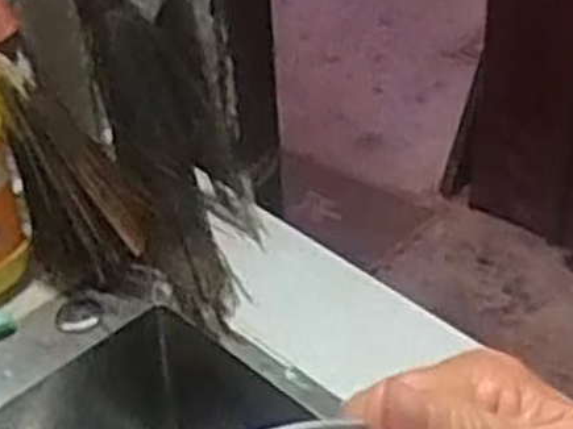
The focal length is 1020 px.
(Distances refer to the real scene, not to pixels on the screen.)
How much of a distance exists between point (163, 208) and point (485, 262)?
4.412 ft

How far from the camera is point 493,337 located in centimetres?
198.1

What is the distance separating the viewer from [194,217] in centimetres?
86.0

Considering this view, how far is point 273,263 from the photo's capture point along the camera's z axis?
0.869m

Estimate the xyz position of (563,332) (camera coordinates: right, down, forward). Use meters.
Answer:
(0.525, 0.224, 1.924)

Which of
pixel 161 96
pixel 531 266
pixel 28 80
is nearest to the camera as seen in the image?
pixel 28 80

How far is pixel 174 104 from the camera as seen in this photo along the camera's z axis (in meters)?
0.861

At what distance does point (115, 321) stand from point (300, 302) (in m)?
0.149

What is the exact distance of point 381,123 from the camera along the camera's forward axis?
263.6 cm

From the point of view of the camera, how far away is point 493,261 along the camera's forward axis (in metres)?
2.082

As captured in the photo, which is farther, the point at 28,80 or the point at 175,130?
the point at 175,130

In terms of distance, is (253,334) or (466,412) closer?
(466,412)

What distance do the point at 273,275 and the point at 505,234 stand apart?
4.438 ft

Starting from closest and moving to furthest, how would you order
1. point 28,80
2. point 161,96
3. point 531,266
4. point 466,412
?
1. point 466,412
2. point 28,80
3. point 161,96
4. point 531,266

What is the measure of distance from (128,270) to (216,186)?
131mm

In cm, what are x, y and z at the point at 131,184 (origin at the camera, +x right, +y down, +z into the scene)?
(-12.5, -2.4, 82.4)

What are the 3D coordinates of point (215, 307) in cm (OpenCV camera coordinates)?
(-5.7, 7.5, 82.8)

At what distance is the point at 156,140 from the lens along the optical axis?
0.830m

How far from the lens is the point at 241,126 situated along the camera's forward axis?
1.060 m

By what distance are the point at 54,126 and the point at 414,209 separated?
1689 mm

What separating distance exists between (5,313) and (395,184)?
5.731 ft

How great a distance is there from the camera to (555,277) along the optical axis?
202.5 cm
